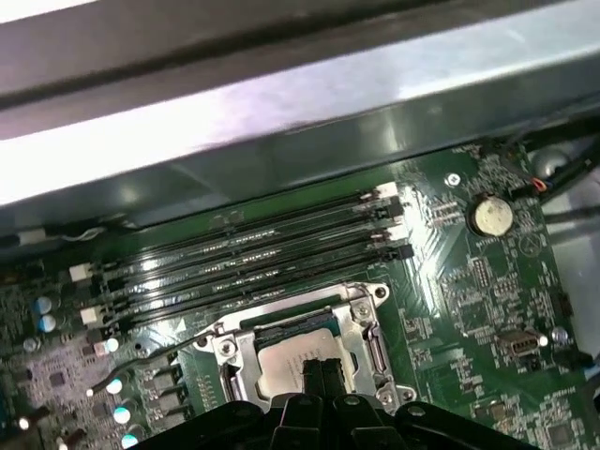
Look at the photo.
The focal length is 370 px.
From the lens, the point at (x=72, y=314) is about 0.185 m away.
From where the picture was taken, the point at (x=390, y=291) is about 0.192 m away.
From where the picture was taken, the point at (x=423, y=275) is about 0.193 m away.
The distance between the lens and the point at (x=455, y=370) is 0.194 m.
The point at (x=455, y=370) lies at a distance from the point at (x=556, y=257) of about 0.089 m.
The depth of the point at (x=436, y=227) is 0.194 m.
The point at (x=556, y=257) sits 0.211 m from the camera.
